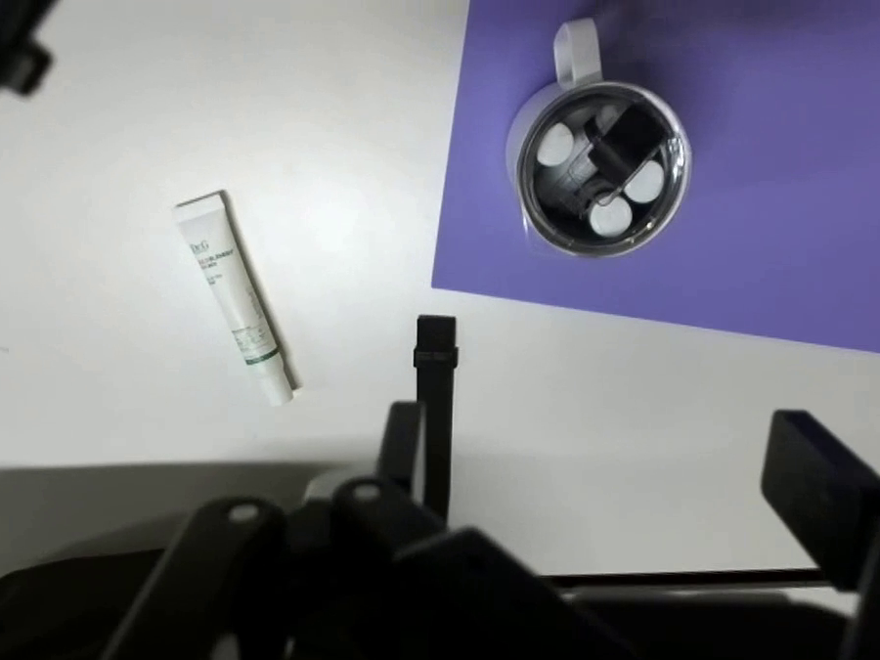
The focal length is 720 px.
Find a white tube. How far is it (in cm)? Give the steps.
Position in the image: (233, 292)
Endpoints: (195, 200), (272, 404)
Size in pixels = √((272 - 195)² + (404 - 200)²) = 218 px
Actual size ≈ 14.1 cm
Depth = focal length × actual size / size in pixels = 720 × 14.1 / 218 = 46.6 cm
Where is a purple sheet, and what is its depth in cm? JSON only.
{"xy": [794, 215], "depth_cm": 46.2}
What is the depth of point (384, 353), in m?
0.497
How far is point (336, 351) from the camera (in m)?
0.496
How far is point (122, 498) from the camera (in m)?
0.540
